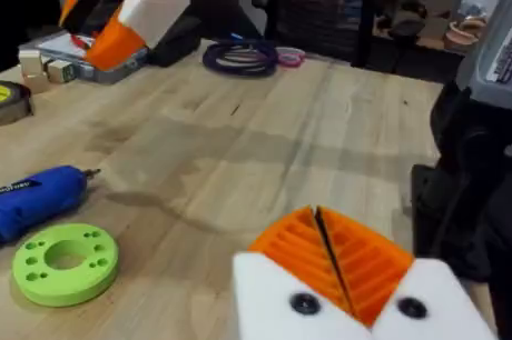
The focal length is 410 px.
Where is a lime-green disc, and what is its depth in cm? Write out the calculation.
Pixel: (58, 283)
Endpoints: (12, 265), (116, 265)
Size in the image = 116 − 12 = 104 px
Actual size ≈ 8.6 cm
Distance = focal length × actual size ÷ size in the image = 410 × 8.6 ÷ 104 = 33.9 cm
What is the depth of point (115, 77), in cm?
71.1
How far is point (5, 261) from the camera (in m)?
0.372
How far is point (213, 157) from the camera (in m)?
0.545
